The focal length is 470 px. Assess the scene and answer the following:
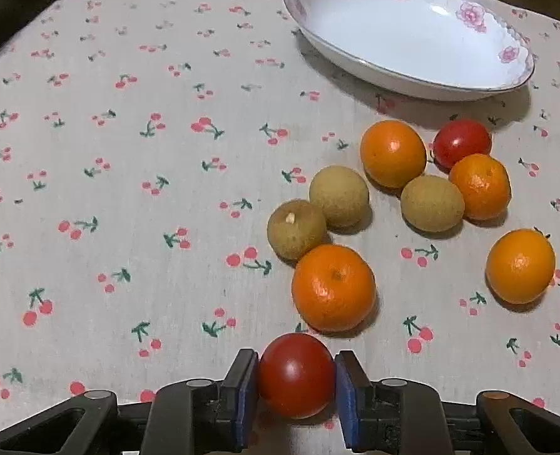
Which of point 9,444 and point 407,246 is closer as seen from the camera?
point 9,444

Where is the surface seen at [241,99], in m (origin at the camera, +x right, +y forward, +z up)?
(-0.023, 0.272, 0.077)

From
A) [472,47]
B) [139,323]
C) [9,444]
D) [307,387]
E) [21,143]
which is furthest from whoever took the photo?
[472,47]

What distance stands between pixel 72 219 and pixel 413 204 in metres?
0.162

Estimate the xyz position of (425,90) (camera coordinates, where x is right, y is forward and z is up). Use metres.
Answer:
(0.084, 0.257, 0.081)

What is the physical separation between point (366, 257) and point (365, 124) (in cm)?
9.6

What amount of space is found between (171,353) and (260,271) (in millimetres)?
53

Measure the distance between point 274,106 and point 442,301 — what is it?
148 mm

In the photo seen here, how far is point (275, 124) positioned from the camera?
0.861 feet

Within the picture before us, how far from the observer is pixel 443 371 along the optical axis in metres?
0.181

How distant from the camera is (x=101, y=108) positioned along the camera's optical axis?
25.8 centimetres

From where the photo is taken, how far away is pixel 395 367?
0.180 metres

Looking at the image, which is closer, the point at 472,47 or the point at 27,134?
the point at 27,134

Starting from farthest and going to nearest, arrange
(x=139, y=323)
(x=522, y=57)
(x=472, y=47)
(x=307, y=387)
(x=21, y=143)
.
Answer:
(x=472, y=47) → (x=522, y=57) → (x=21, y=143) → (x=139, y=323) → (x=307, y=387)

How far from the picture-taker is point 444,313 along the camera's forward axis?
198mm

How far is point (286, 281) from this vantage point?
0.201 m

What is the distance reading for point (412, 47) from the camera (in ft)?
1.081

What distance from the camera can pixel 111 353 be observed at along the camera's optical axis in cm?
17.2

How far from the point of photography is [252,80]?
11.26 inches

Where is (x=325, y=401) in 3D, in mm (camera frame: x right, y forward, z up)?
(15, 145, -57)

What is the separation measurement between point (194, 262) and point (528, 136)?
23.7 centimetres

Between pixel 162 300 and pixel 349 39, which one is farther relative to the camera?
pixel 349 39

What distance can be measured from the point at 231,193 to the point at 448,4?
0.276m
